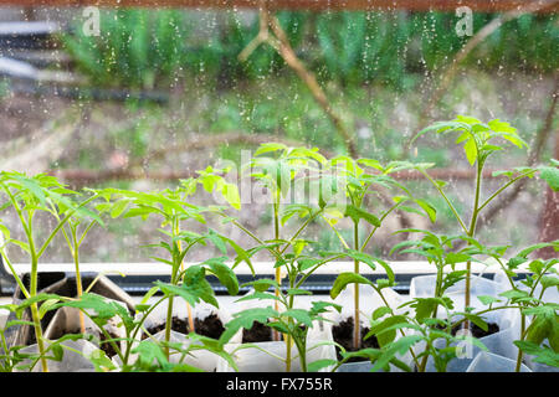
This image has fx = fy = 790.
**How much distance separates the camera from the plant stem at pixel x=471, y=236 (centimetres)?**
Roughly 77 centimetres.

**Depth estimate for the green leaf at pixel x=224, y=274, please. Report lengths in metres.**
Roughly 0.66 metres.

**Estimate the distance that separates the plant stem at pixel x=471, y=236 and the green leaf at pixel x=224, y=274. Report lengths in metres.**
Roughly 0.26 metres.

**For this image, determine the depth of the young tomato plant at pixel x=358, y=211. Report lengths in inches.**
Roughly 28 inches.

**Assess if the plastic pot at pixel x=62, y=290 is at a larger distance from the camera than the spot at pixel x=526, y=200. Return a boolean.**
False

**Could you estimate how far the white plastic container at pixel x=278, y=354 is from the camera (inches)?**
Roughly 31 inches.

